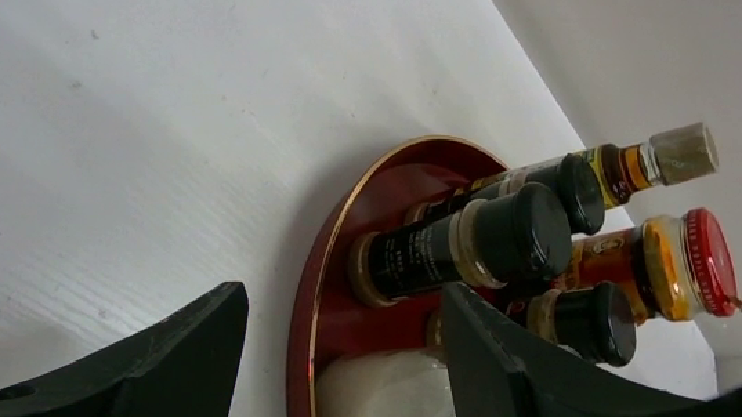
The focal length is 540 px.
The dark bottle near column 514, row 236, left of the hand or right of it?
right
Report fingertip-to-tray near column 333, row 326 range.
around 4.8 inches
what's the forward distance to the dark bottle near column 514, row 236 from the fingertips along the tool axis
around 2.1 inches
